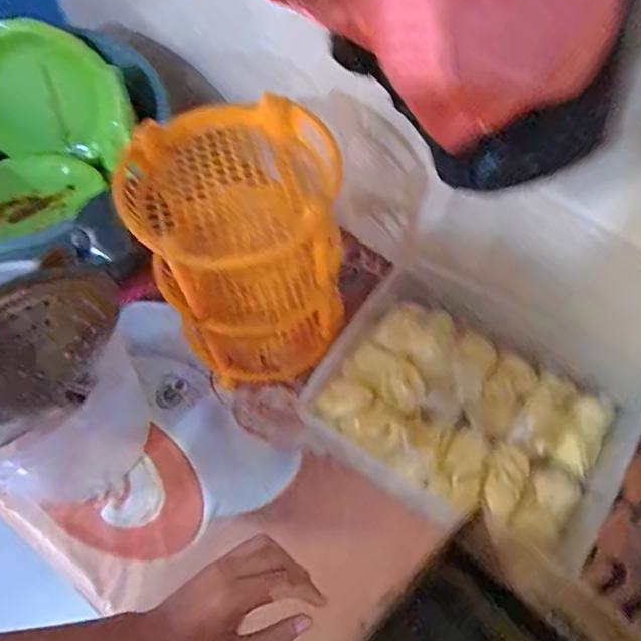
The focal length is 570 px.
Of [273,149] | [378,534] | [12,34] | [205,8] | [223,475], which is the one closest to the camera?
[273,149]

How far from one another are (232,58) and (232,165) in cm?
59.6

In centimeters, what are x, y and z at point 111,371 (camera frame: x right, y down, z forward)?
(-30.5, 7.6, 84.3)

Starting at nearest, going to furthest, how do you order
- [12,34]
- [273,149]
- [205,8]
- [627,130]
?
[627,130], [273,149], [12,34], [205,8]

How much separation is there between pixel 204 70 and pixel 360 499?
2.885 feet

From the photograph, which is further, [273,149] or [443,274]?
[443,274]

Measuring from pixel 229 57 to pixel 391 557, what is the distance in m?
0.944

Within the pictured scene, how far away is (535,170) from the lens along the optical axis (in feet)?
1.780

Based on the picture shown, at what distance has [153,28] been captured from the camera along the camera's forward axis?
3.685 ft

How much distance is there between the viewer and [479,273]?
73.1 cm

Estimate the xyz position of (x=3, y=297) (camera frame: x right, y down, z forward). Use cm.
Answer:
(-23.7, -1.7, 43.6)

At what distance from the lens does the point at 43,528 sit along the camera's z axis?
741 mm

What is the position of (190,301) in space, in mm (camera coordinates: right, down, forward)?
(-150, -21, 669)

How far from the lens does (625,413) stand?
710 mm

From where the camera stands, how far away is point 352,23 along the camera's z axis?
426 millimetres

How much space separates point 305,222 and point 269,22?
692mm

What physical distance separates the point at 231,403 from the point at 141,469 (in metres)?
0.146

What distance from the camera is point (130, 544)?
72.3 cm

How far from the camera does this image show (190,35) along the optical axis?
3.641 ft

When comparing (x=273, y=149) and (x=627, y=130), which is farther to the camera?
(x=273, y=149)

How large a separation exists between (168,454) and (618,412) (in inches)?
23.21

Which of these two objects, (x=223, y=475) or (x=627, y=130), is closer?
(x=627, y=130)

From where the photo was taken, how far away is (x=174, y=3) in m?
1.067
